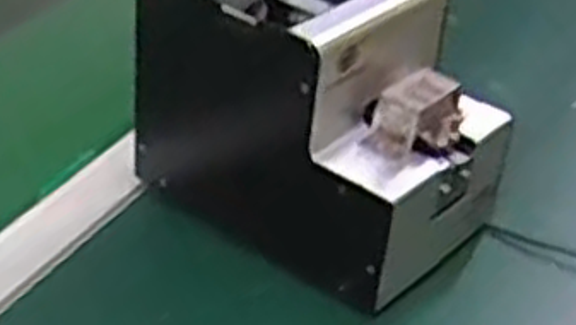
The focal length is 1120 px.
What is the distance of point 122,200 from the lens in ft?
2.21

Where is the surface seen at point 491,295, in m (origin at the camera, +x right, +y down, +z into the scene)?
(0.113, 0.074, 0.617)

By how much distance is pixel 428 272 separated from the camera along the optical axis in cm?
63.3

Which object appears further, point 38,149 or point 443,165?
point 38,149

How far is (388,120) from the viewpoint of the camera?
0.60 meters

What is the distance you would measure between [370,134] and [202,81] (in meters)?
0.10

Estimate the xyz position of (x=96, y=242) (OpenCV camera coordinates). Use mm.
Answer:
(-116, 48, 673)

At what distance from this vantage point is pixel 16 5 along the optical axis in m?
1.25

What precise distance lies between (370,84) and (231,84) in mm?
75

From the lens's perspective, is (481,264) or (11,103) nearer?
(481,264)

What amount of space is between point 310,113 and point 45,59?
2.497 feet

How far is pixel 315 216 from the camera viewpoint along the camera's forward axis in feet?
1.97

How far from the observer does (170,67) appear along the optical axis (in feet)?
2.05

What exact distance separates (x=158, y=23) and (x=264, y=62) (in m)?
0.07

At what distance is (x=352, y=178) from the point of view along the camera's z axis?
1.880ft

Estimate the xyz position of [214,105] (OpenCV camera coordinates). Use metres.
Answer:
(-0.040, -0.031, 0.615)

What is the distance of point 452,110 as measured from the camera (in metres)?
0.62

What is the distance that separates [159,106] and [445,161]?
0.546ft

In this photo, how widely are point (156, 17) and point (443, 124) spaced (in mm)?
166

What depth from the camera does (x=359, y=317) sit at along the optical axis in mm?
599
